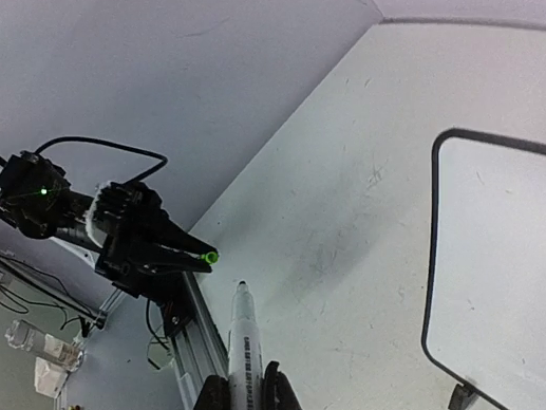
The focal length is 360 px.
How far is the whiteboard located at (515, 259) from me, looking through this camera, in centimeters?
That's 19.5 centimeters.

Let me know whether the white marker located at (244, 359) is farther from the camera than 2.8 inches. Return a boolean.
true

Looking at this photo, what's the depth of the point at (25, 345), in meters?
Roughly 0.691 meters from the viewpoint.

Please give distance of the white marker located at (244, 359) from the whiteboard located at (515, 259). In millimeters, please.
That's roughly 191 millimeters.

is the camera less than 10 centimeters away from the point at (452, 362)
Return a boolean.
false

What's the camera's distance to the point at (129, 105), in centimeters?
69.0 centimeters or so.

